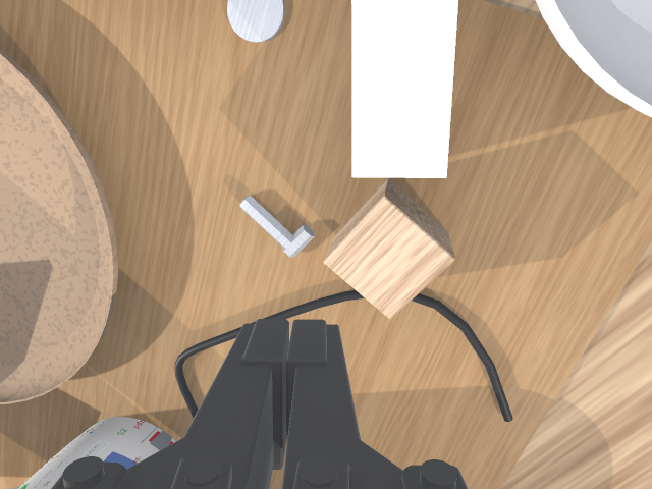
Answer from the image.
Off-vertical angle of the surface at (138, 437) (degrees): 8
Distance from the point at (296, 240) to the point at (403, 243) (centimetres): 5.7
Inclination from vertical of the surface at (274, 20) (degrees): 89
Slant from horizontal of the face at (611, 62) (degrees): 49
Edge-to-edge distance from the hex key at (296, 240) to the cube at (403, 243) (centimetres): 0.9
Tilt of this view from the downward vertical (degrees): 21
